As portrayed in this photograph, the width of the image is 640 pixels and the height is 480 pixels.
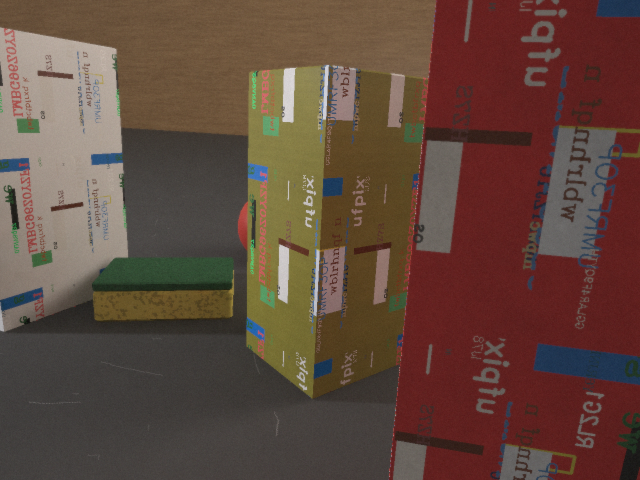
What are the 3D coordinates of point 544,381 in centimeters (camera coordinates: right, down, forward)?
(4.4, 2.8, 9.3)

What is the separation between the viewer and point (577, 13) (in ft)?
0.254

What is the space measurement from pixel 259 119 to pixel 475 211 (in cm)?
17.2

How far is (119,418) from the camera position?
0.693 feet

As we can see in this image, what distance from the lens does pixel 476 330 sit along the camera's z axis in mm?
93

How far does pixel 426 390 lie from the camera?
99 mm

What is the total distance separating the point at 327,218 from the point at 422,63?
2.601 metres

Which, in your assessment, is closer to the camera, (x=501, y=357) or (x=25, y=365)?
(x=501, y=357)

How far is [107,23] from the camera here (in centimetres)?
311.0

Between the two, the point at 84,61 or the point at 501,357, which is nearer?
the point at 501,357

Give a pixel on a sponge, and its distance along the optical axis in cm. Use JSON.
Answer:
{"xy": [164, 289], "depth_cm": 30.4}

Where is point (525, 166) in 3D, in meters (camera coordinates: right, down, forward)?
(0.037, -0.013, 0.084)

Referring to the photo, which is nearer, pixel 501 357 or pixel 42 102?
pixel 501 357

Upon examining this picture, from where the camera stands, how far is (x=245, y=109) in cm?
294.7

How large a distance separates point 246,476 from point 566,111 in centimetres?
16.6

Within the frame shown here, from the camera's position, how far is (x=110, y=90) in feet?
1.066

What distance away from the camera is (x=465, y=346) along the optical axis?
0.310 ft

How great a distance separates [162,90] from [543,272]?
3.339 meters
